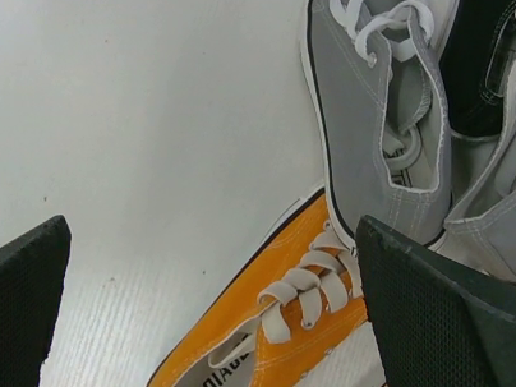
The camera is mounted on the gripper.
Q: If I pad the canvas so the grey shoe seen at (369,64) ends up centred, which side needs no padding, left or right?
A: left
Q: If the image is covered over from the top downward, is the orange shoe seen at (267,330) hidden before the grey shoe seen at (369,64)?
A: no
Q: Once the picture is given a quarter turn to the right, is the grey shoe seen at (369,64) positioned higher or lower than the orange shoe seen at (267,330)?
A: lower
